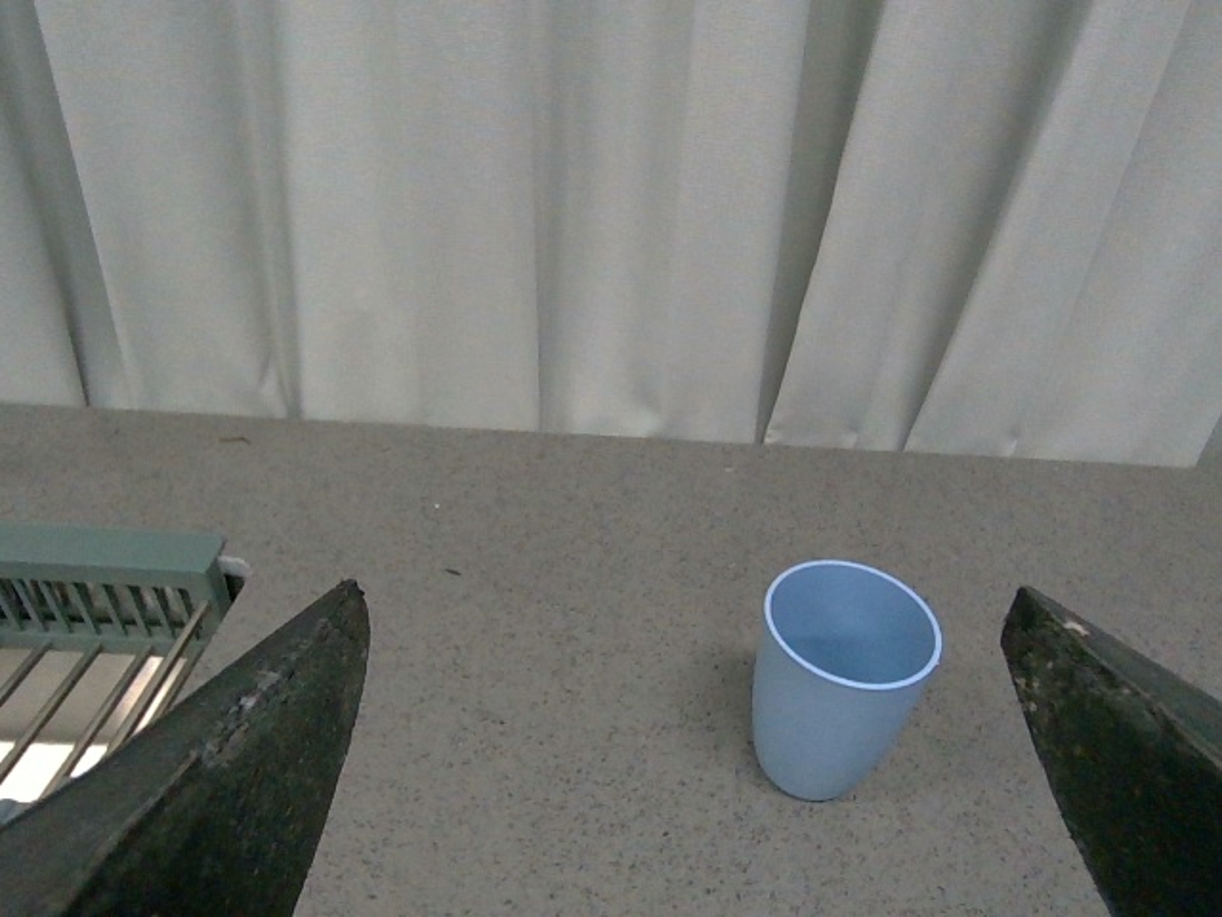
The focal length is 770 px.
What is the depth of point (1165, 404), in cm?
64.9
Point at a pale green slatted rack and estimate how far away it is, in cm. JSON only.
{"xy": [111, 612], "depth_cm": 50.8}
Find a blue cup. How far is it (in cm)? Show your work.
Pixel: (850, 640)
Opposite edges: (827, 798), (861, 566)
Apparent span = sqrt((861 - 827)**2 + (798 - 566)**2) = 234 px
Real span ~ 11.6 cm
Depth = focal length * real span / apparent span = 770 * 11.6 / 234 = 38.2 cm
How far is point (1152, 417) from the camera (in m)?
0.656
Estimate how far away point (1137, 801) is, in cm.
7.7
